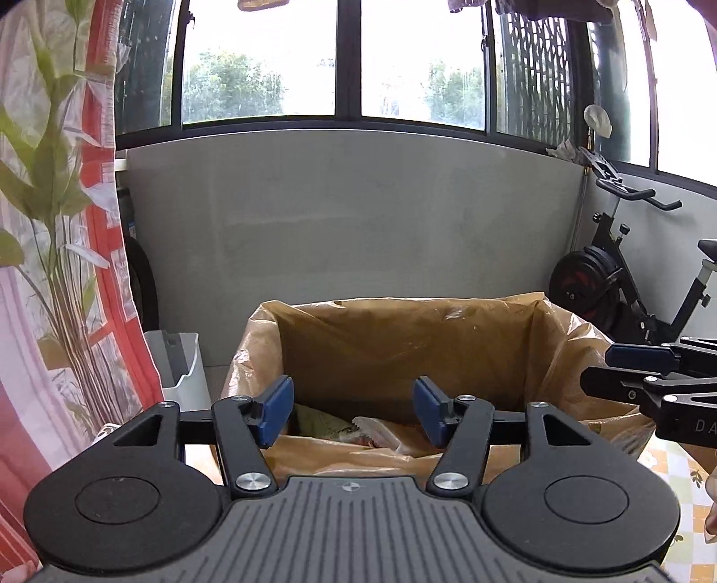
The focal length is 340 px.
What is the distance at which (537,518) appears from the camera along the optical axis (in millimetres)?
44

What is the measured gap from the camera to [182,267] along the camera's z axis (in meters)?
1.23

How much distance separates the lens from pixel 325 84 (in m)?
1.21

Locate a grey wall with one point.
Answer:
(359, 224)

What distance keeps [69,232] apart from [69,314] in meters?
0.13

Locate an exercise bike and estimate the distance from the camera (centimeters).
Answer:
(628, 278), 110.6 centimeters

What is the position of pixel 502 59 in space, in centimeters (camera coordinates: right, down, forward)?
(82.1, -133.0, 132.5)

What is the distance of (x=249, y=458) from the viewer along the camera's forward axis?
6.8 centimetres

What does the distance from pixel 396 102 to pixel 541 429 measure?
61.52 inches

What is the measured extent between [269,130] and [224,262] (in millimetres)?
543

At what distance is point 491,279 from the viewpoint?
1.61 metres

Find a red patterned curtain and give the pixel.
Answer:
(54,269)

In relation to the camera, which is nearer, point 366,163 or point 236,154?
point 236,154

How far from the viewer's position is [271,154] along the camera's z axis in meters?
1.15

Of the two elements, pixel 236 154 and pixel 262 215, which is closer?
pixel 236 154

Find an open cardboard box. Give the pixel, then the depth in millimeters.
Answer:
[403,341], 325 millimeters

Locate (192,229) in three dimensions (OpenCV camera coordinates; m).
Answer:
(-0.616, -0.291, 1.180)

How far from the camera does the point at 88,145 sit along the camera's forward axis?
1.256ft

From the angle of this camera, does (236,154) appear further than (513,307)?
Yes

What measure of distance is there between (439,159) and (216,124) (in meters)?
0.94

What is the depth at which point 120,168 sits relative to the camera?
36.86 inches
